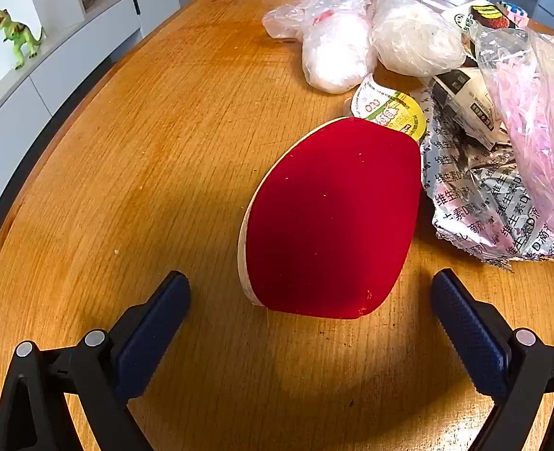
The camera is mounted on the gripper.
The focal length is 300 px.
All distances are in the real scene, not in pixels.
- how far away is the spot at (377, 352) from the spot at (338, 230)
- Close to 48 millimeters.
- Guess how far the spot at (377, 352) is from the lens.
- The depth is 96 millimeters.
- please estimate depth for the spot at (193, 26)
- Looks like 259 millimeters.
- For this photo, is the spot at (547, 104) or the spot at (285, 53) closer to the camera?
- The spot at (547, 104) is closest.
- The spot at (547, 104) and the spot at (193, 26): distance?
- ~322 millimeters
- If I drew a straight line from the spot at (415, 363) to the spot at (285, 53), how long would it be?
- It's about 218 millimeters.
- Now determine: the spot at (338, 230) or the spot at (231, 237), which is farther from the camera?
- My answer is the spot at (231, 237).
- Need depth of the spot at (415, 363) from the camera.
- The spot at (415, 363) sits about 92 millimeters away.
